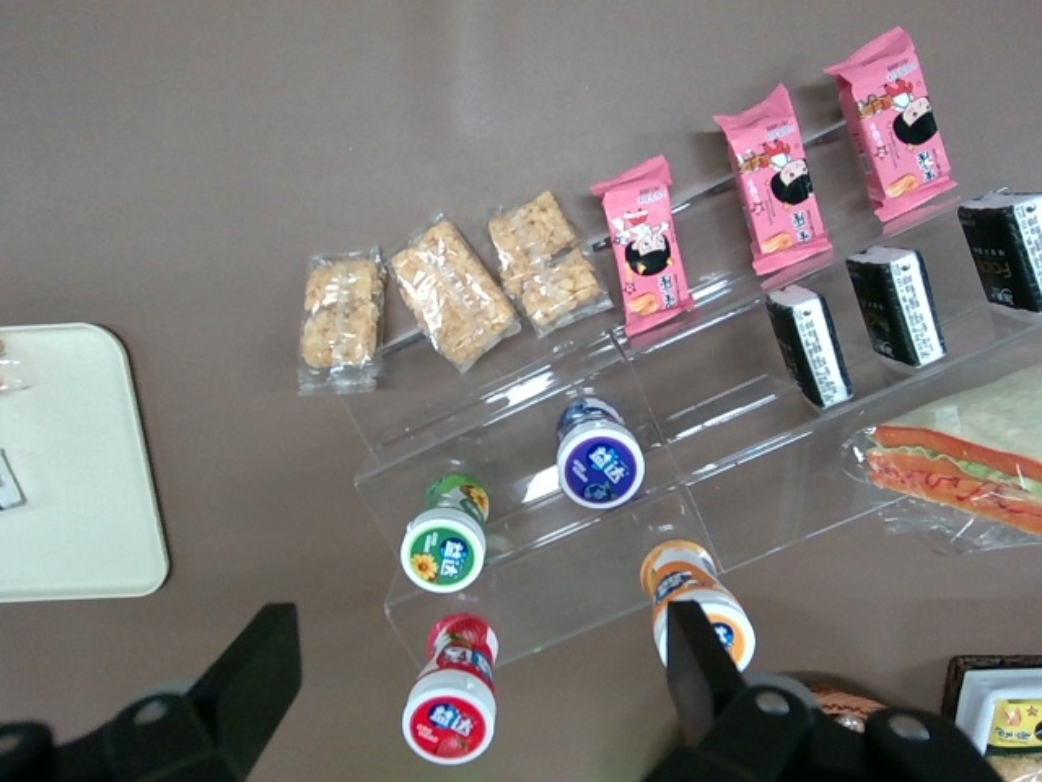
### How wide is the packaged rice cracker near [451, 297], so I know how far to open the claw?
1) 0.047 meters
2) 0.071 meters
2

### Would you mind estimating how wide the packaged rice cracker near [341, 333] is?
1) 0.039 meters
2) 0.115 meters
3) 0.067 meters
3

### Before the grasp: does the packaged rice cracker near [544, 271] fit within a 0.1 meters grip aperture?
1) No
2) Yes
2

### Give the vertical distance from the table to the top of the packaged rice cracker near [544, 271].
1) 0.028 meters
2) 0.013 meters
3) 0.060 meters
3

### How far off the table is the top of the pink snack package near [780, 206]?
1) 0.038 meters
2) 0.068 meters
2

